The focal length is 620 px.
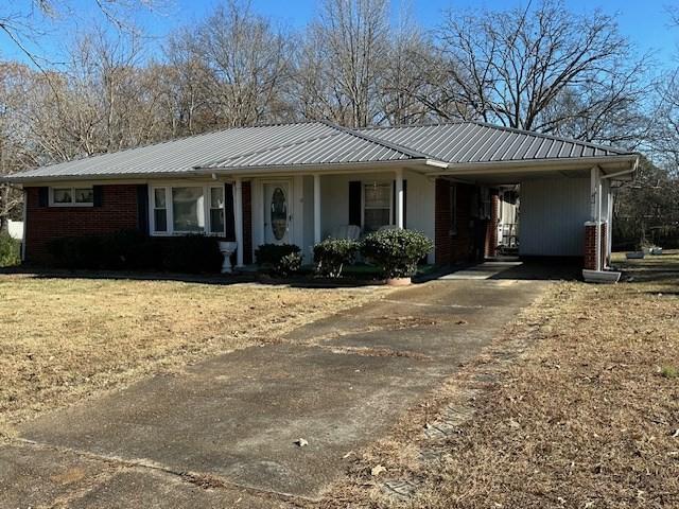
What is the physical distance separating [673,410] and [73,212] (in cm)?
1591

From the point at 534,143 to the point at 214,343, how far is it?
31.4ft

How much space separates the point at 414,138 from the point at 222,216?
208 inches

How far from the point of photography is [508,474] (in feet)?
11.1

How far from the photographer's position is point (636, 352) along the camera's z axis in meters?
6.15

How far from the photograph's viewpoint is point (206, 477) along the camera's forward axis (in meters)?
3.44

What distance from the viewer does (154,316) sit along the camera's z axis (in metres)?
8.70

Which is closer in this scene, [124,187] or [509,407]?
[509,407]

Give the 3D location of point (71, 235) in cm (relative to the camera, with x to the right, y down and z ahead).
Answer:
(-724, -50, 1688)

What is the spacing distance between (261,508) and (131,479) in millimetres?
836

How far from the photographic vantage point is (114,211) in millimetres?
16406

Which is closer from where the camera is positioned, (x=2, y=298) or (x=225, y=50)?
(x=2, y=298)

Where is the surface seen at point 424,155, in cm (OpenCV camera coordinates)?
(169, -196, 1236)

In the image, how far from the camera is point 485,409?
4.50m

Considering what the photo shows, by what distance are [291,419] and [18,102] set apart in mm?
29516

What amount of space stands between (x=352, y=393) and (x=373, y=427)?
81 cm

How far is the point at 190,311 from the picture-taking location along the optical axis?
914 cm

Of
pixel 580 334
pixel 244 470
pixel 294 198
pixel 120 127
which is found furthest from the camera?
pixel 120 127

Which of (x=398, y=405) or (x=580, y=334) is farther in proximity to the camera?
(x=580, y=334)

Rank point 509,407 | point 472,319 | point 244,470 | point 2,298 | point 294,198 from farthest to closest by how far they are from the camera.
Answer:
point 294,198, point 2,298, point 472,319, point 509,407, point 244,470

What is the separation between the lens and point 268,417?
4461 millimetres

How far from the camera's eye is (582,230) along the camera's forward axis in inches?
676

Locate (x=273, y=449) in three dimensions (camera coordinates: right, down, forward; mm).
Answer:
(-409, 1201, 3852)
